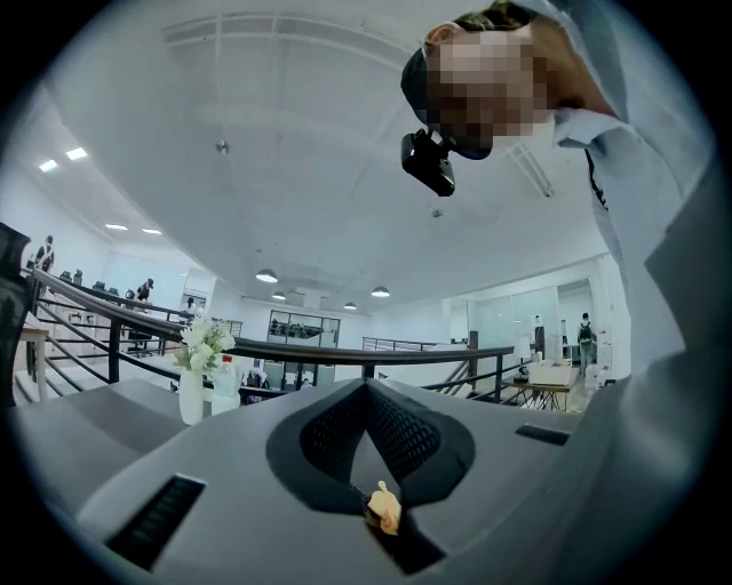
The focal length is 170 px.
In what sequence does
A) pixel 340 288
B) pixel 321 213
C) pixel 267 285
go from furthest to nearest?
pixel 340 288
pixel 267 285
pixel 321 213

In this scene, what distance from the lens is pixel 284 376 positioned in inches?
247.13

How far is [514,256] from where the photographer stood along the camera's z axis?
8.249 ft

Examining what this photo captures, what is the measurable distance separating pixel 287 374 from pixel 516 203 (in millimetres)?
9110

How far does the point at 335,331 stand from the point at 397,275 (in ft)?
10.567

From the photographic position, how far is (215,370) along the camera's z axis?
14.07 inches

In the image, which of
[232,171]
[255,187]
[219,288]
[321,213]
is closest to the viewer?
[232,171]

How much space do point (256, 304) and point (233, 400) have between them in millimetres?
7085

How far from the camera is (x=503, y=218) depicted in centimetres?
271.4

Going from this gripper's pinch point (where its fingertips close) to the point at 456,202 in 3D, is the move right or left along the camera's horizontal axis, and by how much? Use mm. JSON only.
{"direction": "right", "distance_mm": 1684}

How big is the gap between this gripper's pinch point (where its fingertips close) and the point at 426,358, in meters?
1.010

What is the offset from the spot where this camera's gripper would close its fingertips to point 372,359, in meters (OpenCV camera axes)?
(0.026, 0.301, 0.748)

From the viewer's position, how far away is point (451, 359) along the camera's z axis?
1.074 meters

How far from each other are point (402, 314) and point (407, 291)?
1.014 meters

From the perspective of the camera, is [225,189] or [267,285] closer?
[225,189]

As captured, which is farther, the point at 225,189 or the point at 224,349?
the point at 225,189

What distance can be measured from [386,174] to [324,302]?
5.301m

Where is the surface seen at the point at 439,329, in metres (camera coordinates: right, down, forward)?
(2.054, 1.072, 4.515)

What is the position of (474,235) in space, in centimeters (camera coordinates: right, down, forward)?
(236.5, -120.8, 331.9)

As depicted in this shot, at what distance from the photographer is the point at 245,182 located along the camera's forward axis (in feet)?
7.920

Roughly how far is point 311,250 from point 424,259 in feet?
10.418

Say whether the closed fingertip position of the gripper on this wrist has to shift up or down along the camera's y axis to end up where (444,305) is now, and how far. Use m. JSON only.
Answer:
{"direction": "down", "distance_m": 0.354}

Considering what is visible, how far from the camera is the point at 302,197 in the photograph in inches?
114.89

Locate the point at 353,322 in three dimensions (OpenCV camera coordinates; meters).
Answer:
(-0.464, 1.263, 6.776)

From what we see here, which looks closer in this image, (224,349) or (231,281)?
(224,349)

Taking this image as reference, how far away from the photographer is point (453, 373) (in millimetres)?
2956

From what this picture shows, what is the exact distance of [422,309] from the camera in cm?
515.7
